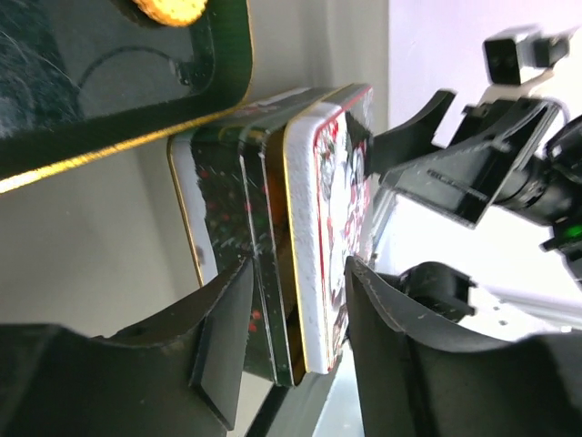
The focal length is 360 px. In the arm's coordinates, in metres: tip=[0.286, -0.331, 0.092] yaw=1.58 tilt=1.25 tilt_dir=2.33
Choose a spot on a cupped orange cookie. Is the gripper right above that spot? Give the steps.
Cupped orange cookie: at (170, 13)
Spot straight below the gripper: (162, 246)
Offset right in the picture ≈ -0.004 m
Offset up in the picture ≈ 0.107 m
Picture right, in the arm's axes = (cos(yaw), sin(yaw)) = (cos(1.58), sin(1.58)) = (-0.009, 1.000)
Picture up, in the arm's axes = (-sin(yaw), cos(yaw)) = (-1.000, -0.009)
Move = offset right × picture right + offset up × picture up = -0.004 × (-0.009, 1.000) + 0.107 × (-1.000, -0.009) = (-0.107, -0.005) m
New position = tip + move = (0.286, -0.331) + (-0.107, -0.005) = (0.179, -0.336) m
Length of the move = √((-0.107)² + (-0.005)²) = 0.107 m
Lined up (within 0.02 m)? 0.107 ≥ 0.02, so no
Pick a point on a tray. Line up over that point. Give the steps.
Tray: at (100, 81)
Spot straight below the gripper: (162, 246)
Offset right in the picture ≈ -0.031 m
Offset up in the picture ≈ 0.074 m
Picture right, in the arm's axes = (cos(yaw), sin(yaw)) = (cos(1.58), sin(1.58)) = (-0.009, 1.000)
Picture up, in the arm's axes = (-sin(yaw), cos(yaw)) = (-1.000, -0.009)
Move = offset right × picture right + offset up × picture up = -0.031 × (-0.009, 1.000) + 0.074 × (-1.000, -0.009) = (-0.074, -0.032) m
New position = tip + move = (0.286, -0.331) + (-0.074, -0.032) = (0.212, -0.363) m
Length of the move = √((-0.074)² + (-0.032)²) = 0.081 m
Lined up already (within 0.02 m)? 0.081 ≥ 0.02, so no
